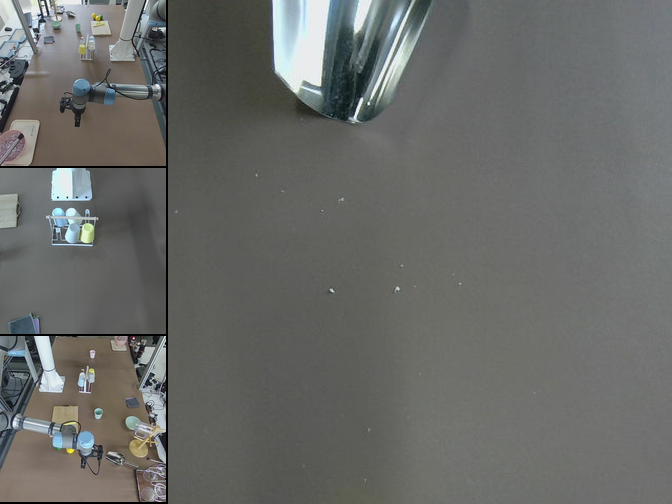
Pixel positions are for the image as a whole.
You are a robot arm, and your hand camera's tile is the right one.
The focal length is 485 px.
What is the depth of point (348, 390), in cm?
29.7
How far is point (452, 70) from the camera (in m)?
0.292
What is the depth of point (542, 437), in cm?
29.4
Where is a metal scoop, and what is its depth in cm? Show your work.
Pixel: (348, 54)
Endpoints: (273, 61), (407, 61)
Size in the image = 407 - 273 = 134 px
Real size: about 7.5 cm
Depth = focal length * real size / size in the image = 485 * 7.5 / 134 = 27.1 cm
